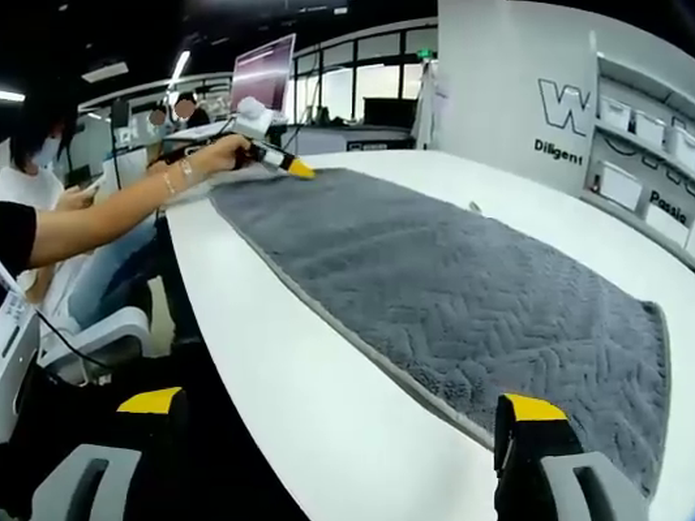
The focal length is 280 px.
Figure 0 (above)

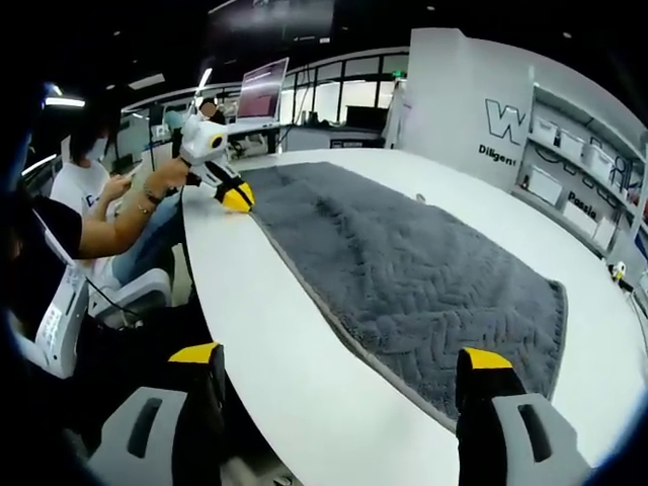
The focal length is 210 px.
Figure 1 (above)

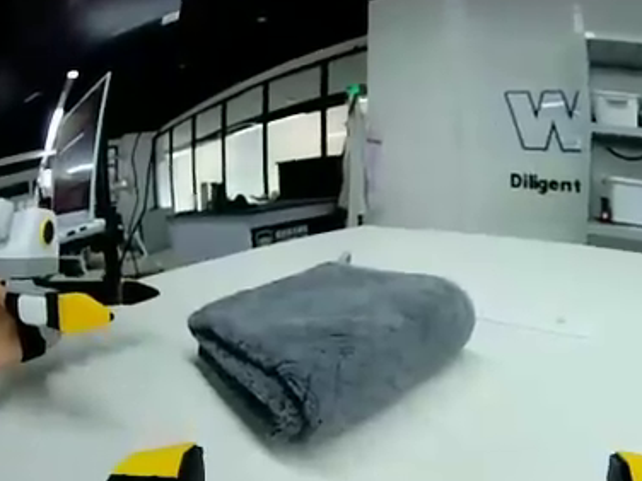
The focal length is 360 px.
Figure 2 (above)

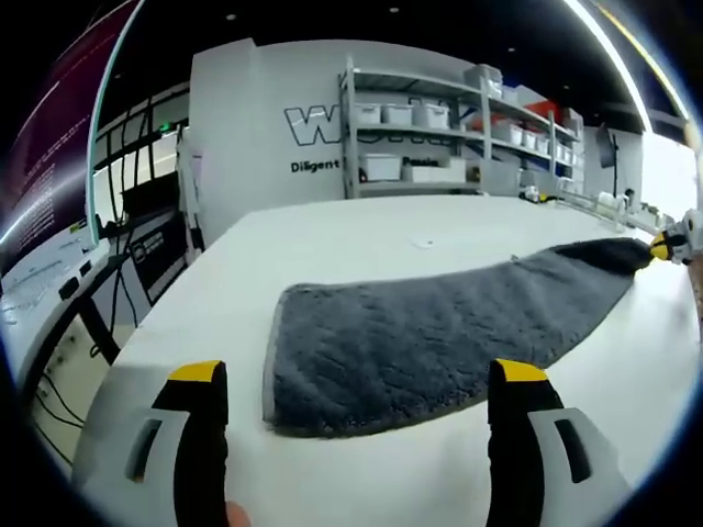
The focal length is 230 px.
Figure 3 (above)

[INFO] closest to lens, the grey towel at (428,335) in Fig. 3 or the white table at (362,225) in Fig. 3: the grey towel
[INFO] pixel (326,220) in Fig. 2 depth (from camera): 277.2 centimeters
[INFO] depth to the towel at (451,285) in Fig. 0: 22.9 centimeters
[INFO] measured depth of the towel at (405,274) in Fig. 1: 22.1 centimeters
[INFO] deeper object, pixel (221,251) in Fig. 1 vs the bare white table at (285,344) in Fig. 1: pixel (221,251) in Fig. 1
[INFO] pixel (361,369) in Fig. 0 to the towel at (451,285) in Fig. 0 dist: 11.6 centimeters
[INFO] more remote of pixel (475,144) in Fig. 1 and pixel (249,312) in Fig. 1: pixel (475,144) in Fig. 1
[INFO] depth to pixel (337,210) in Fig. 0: 37.5 centimeters
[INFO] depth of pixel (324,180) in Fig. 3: 244.5 centimeters
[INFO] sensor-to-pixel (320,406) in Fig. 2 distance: 17.4 centimeters
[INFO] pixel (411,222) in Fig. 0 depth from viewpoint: 34.8 centimeters
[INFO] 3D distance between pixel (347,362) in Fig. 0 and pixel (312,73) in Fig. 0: 592.1 centimeters
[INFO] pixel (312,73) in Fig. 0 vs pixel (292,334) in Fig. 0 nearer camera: pixel (292,334) in Fig. 0
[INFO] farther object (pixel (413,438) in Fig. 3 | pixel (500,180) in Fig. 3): pixel (500,180) in Fig. 3
